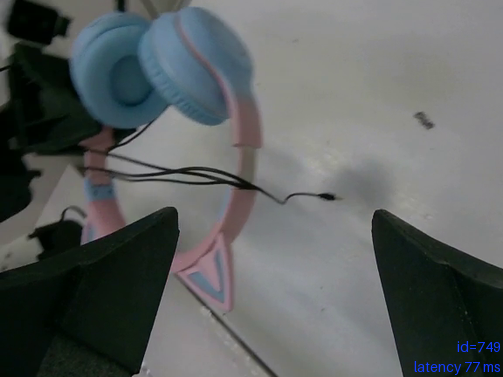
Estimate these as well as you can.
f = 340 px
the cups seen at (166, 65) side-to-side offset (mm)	left by 74
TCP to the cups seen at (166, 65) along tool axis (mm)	114
